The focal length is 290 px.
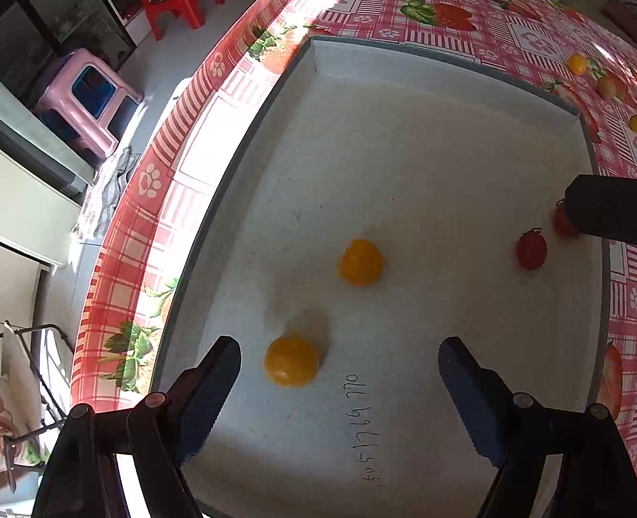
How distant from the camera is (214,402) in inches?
3.40

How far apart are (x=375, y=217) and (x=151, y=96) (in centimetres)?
144.2

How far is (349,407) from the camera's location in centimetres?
12.7

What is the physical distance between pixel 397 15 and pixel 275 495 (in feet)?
1.331

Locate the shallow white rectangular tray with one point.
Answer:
(431, 126)

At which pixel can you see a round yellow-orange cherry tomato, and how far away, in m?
(292, 360), 0.118 m

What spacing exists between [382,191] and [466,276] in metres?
0.065

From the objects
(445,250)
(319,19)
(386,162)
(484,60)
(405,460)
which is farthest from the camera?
(319,19)

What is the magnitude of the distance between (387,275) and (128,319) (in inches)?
5.53

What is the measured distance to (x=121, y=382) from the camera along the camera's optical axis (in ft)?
0.413

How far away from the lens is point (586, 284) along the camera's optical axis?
0.126 metres

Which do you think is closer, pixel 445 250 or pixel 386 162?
pixel 445 250

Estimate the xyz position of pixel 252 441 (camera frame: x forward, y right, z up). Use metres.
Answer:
(0.127, -0.035, -0.093)

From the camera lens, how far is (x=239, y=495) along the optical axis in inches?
4.56

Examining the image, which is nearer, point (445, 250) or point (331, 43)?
point (445, 250)

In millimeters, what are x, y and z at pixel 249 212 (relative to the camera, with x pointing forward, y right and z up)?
(165, -40, 27)

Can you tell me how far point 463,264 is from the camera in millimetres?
140

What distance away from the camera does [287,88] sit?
163mm

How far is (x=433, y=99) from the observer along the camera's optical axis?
176 millimetres
